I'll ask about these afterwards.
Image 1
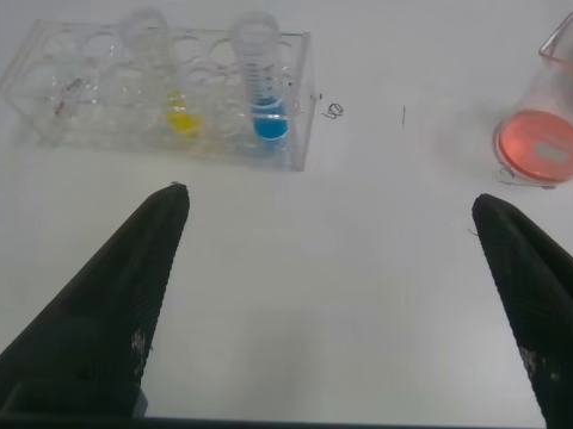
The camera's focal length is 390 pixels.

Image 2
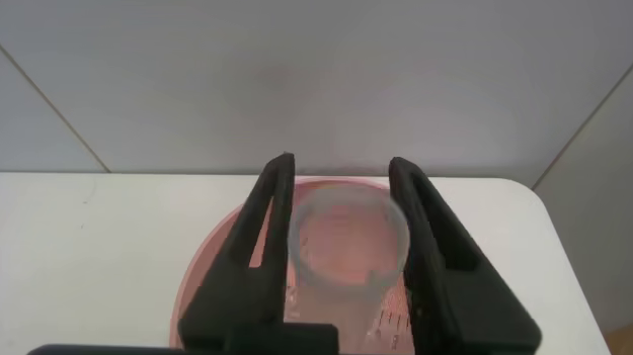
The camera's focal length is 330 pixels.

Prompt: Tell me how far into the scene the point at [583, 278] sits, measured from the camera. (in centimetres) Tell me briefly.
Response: Around 46.8 cm.

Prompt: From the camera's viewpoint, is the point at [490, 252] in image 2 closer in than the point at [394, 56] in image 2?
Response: No.

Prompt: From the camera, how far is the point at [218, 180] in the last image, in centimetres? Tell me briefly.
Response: Somewhere near 29.8 cm.

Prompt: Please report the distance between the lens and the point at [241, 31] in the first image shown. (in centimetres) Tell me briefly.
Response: Depth: 24.4 cm.

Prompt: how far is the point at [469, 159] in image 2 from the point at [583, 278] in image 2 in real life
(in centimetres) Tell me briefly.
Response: 35.6 cm or so.

